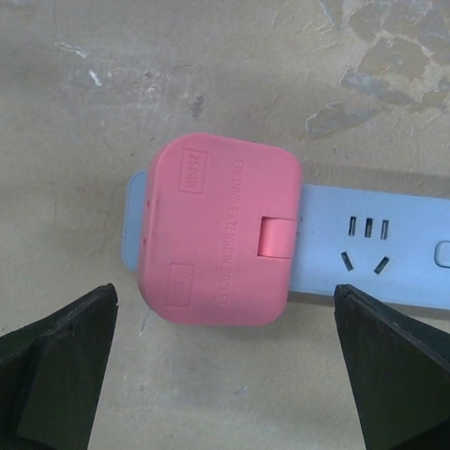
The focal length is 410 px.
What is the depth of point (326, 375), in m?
0.191
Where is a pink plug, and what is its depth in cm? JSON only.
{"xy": [220, 230], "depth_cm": 13.8}
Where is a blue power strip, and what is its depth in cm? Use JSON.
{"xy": [426, 252], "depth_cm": 15.9}
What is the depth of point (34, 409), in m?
0.086
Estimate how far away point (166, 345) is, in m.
0.197
